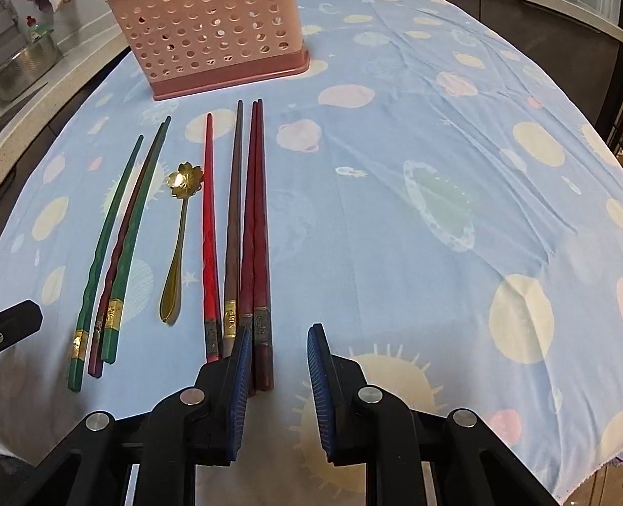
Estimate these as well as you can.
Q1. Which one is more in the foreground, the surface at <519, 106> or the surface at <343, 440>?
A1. The surface at <343, 440> is closer.

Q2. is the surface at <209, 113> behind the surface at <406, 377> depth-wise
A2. yes

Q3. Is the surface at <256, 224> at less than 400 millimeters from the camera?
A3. yes

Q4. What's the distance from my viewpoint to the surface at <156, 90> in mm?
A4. Depth: 299 millimeters.

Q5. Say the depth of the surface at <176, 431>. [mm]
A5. Roughly 59 millimeters from the viewpoint.

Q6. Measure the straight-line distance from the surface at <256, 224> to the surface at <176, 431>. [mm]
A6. Around 135 millimeters.

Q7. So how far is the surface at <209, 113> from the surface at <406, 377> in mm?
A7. I'd say 263 millimeters.

